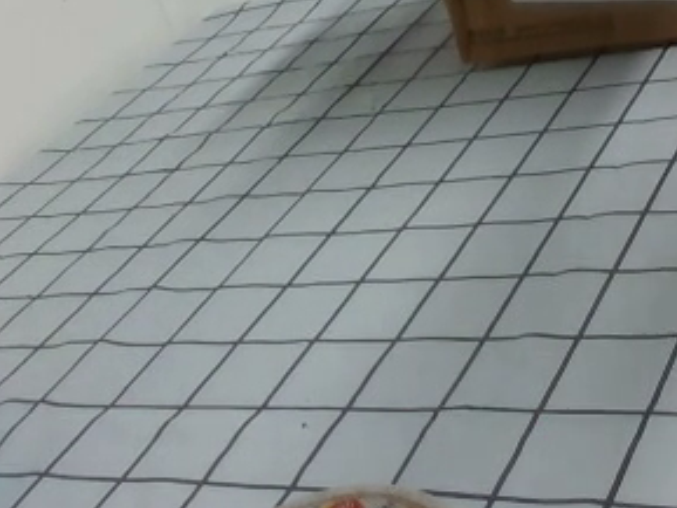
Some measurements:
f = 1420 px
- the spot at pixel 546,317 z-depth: 571 mm
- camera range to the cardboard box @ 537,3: 809 mm
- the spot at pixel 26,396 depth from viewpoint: 647 mm
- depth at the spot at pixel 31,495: 565 mm
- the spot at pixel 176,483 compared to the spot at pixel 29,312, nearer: the spot at pixel 176,483
